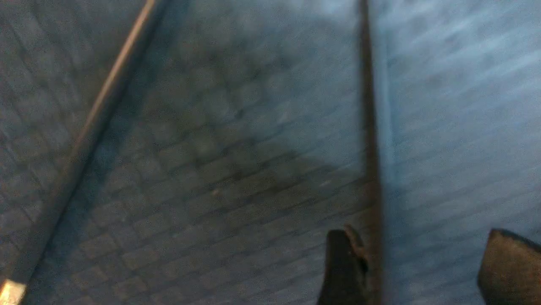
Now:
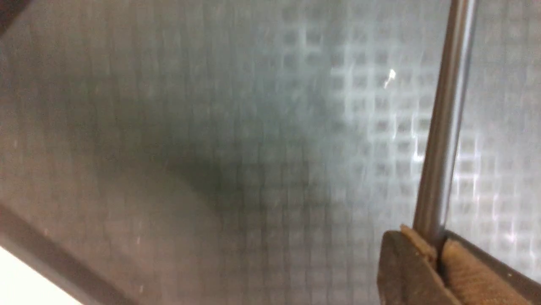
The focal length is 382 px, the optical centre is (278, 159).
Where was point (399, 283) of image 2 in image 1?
on the gripper
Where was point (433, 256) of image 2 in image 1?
on the gripper
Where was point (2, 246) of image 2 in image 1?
out of view
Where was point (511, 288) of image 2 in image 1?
on the gripper
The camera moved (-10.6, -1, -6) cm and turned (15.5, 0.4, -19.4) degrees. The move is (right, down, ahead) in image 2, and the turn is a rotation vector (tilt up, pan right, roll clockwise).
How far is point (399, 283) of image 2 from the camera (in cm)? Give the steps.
Same point in image 1: it moves with the camera, so can't triangulate
Depth ≈ 8.5 cm
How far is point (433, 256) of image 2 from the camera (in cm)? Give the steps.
Same point in image 1: it moves with the camera, so can't triangulate
Depth ≈ 9.6 cm
